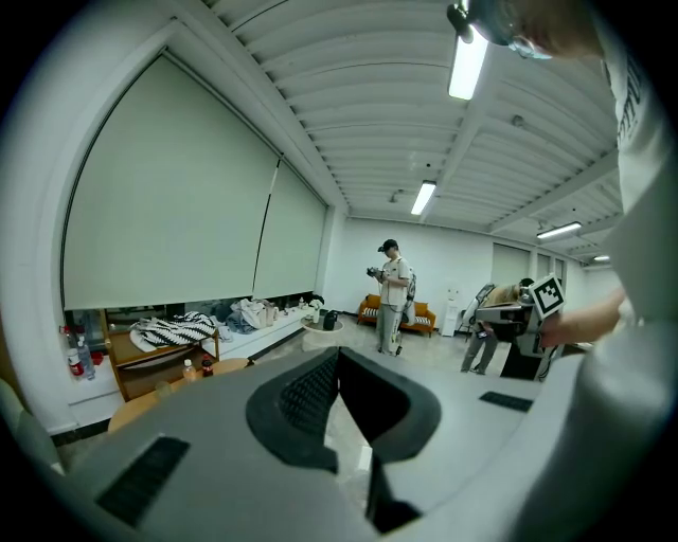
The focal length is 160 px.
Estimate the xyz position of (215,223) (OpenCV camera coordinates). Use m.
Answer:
(-1.075, -0.423, 1.177)

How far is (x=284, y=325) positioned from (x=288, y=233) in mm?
1328

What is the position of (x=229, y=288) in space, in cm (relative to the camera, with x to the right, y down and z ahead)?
(-109.4, 16.7, 143.0)

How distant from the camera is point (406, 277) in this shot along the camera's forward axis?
77.95 inches

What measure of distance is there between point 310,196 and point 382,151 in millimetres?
1380

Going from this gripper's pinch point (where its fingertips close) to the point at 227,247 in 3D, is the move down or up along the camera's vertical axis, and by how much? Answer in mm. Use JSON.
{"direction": "up", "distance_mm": 290}

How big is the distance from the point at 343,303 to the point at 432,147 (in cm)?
371.0

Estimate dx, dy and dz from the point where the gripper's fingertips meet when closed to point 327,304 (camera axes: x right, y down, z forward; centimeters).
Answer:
(-25.5, 72.4, 366.6)

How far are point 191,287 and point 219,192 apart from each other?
2.803ft

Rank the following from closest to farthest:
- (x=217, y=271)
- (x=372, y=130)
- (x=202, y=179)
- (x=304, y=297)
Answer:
1. (x=202, y=179)
2. (x=217, y=271)
3. (x=372, y=130)
4. (x=304, y=297)

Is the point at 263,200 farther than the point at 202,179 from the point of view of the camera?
Yes

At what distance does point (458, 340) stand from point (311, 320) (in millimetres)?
3529

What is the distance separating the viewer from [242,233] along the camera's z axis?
1480 mm

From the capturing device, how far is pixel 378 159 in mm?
2028

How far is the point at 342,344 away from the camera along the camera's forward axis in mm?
2505

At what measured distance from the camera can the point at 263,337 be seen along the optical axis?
1.737 metres

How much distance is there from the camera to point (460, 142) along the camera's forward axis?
1.164 metres

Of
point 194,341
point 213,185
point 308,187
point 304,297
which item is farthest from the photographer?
point 304,297

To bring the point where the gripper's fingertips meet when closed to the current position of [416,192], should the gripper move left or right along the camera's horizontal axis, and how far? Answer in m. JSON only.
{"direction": "right", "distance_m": 1.493}

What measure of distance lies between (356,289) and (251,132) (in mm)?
3709

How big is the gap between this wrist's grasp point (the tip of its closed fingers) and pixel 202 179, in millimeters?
1603

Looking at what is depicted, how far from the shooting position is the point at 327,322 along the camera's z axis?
1.891 m

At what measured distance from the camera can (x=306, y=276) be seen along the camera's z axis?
300.0 centimetres

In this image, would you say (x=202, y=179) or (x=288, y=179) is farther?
(x=288, y=179)

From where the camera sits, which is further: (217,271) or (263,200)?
(263,200)

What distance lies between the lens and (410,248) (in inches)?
151.51

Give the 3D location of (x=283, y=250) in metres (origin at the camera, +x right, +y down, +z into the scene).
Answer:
(-0.777, -0.307, 2.196)
